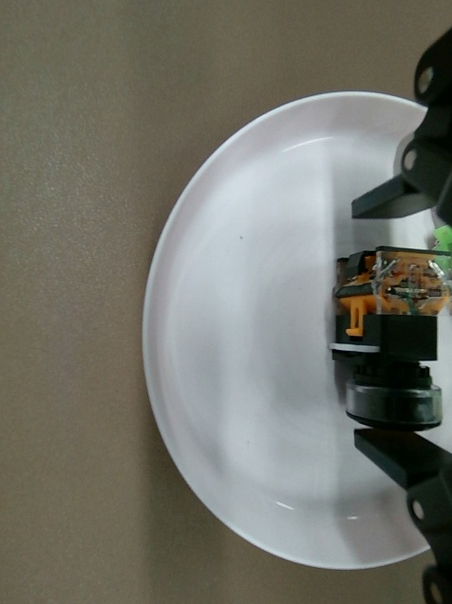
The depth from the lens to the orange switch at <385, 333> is 13 cm.
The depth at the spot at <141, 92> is 14 cm.
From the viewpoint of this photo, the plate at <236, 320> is 15 cm away.
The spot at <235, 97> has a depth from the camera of 15 cm.
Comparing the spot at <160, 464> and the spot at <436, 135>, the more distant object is the spot at <160, 464>.
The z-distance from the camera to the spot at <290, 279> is 15 cm.
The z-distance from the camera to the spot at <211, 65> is 15 cm.
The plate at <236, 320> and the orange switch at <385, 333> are 6 cm apart.
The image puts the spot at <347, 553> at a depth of 14 cm.
